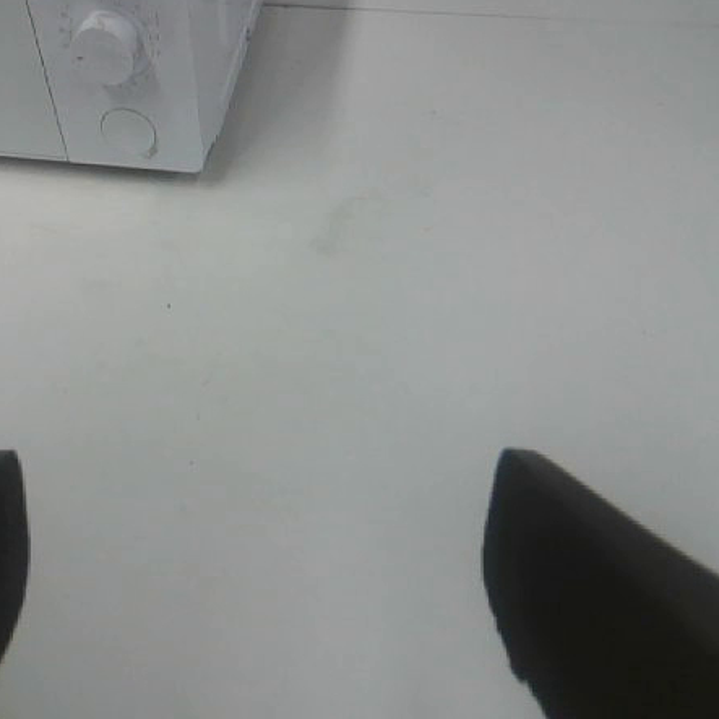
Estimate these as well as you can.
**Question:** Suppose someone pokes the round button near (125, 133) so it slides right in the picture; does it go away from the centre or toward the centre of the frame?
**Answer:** Toward the centre.

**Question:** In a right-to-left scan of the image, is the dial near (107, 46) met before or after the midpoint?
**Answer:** After.

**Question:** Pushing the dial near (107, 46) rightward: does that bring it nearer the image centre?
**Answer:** Yes.

